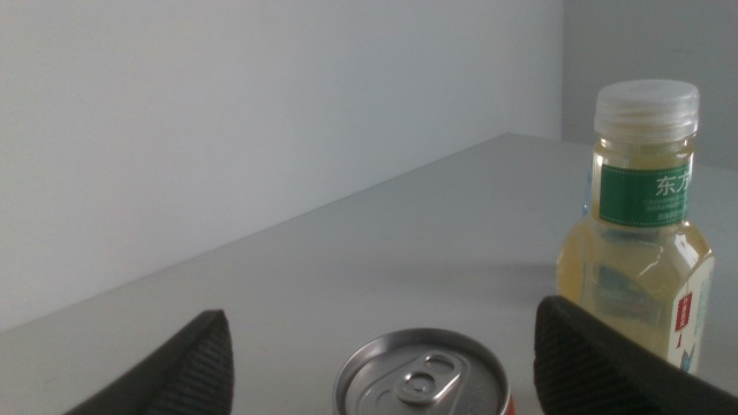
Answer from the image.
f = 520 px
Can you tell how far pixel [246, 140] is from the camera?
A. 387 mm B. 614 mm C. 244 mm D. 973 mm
B. 614 mm
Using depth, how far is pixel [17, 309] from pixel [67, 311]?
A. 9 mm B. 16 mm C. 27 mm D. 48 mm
D. 48 mm
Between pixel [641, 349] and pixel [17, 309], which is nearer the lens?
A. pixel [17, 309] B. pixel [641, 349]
B. pixel [641, 349]
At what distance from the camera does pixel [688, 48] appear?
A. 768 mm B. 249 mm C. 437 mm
A. 768 mm
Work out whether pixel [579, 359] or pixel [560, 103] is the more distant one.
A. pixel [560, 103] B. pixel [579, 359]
A. pixel [560, 103]
